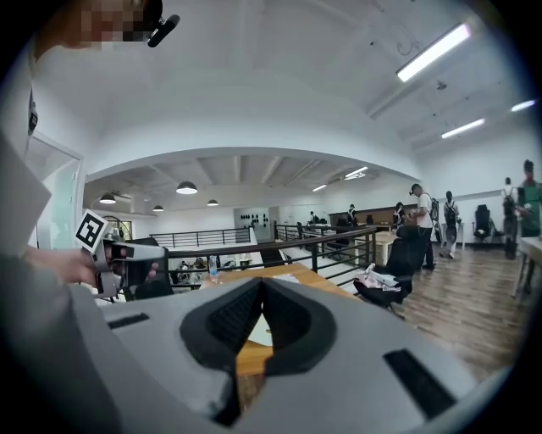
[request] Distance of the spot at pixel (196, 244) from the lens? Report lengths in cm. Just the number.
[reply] 673.2
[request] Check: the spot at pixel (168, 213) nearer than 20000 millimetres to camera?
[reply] yes
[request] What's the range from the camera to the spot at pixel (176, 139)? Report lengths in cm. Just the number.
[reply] 126.0
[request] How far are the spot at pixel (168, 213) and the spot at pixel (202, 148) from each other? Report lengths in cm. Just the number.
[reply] 698.1
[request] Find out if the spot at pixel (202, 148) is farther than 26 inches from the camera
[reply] yes
